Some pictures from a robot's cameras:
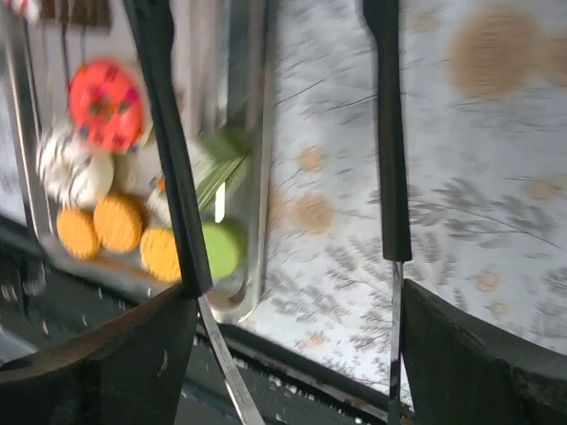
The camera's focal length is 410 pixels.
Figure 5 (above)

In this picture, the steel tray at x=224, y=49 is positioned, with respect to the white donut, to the right.
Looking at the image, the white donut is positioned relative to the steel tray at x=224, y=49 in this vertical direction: down.
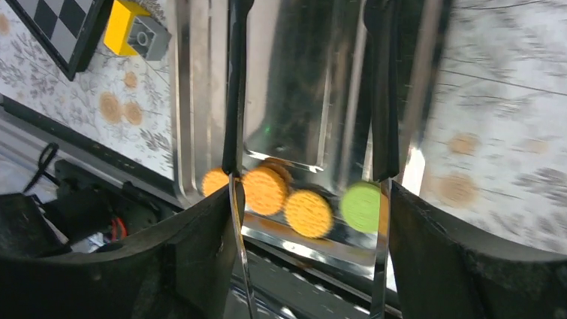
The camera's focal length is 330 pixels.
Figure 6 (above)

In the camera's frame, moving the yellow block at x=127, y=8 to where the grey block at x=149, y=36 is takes 20 mm right, 26 mm down and 4 mm forward.
